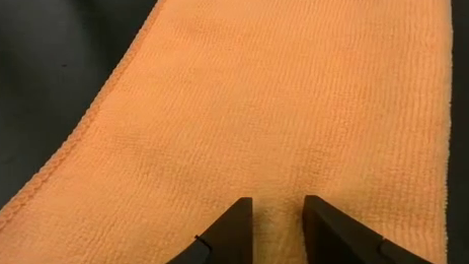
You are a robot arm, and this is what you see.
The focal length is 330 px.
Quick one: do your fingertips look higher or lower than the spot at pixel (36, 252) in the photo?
higher
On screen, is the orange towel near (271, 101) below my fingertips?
no
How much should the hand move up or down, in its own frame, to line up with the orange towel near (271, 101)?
0.031 meters up
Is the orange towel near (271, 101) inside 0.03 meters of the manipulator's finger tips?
no
